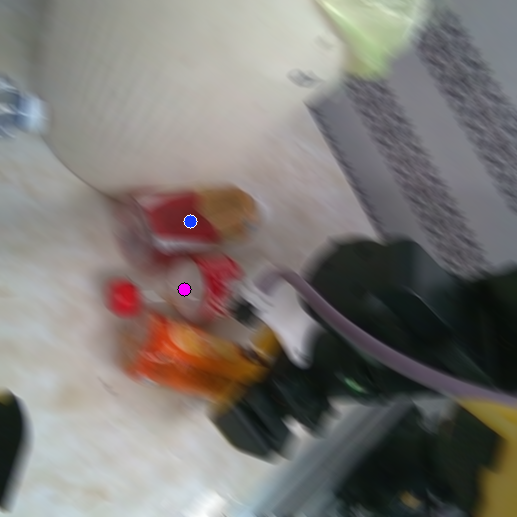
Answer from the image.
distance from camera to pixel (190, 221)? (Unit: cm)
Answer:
41.2 cm
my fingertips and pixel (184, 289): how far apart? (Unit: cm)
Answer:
31.6 cm
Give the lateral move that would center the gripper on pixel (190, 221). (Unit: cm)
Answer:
4.3 cm left
